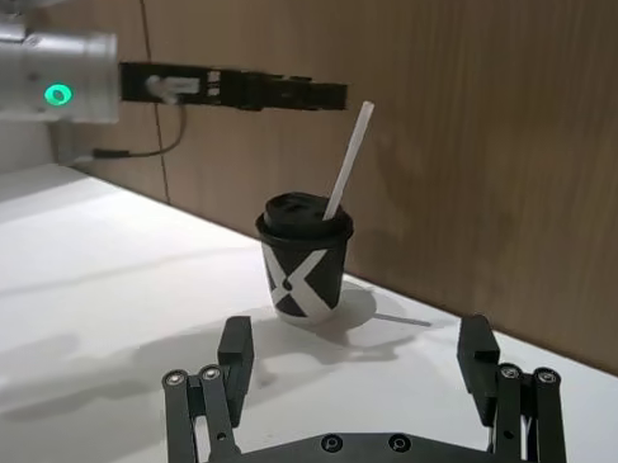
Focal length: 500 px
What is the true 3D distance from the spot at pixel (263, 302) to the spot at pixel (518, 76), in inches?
~12.3 inches
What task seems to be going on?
The robot seems to be getting ready to grasp the cup, or has just put a straw in it.
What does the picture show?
A black and white cup with a lid and a white straw stands on a white surface by a wood-grain panel, with black gripper fingers in front and part of a robot arm at the upper left.
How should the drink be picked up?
Gently by its sides, keeping it upright.
